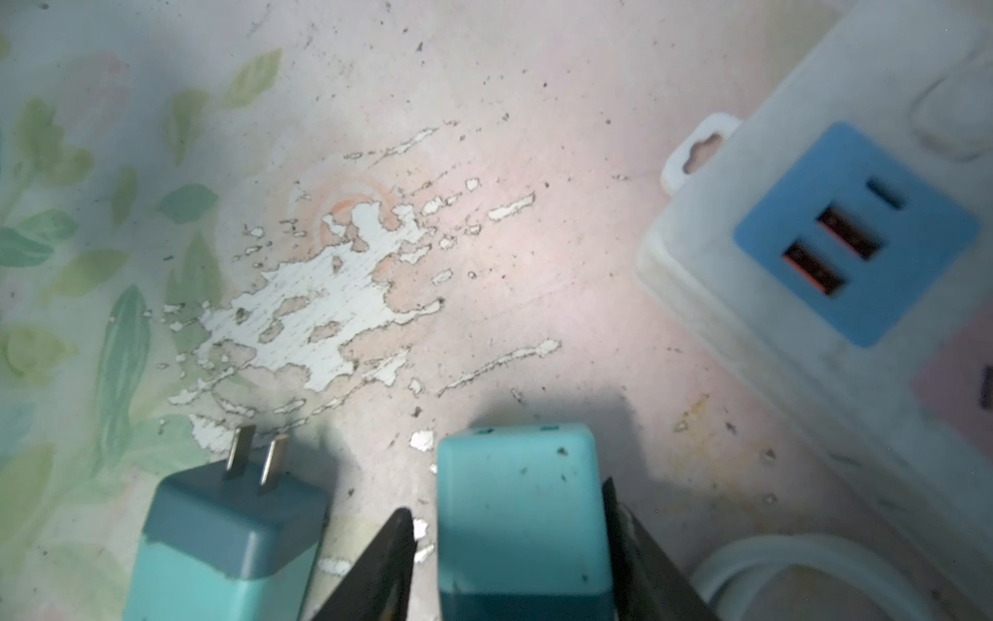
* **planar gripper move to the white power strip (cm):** right by 8 and up by 4
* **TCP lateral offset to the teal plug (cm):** left by 7
